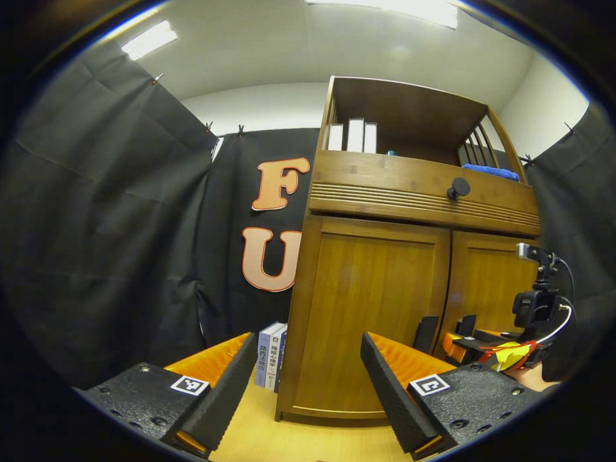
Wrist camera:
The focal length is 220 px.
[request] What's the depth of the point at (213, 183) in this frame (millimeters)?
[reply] 1055
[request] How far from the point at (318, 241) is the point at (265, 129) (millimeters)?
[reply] 1131
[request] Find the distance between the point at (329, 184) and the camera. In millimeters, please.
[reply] 391
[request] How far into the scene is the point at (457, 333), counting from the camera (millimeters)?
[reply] 291
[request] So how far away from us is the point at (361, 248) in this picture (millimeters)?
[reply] 357
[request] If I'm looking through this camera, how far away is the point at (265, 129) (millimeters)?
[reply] 1174
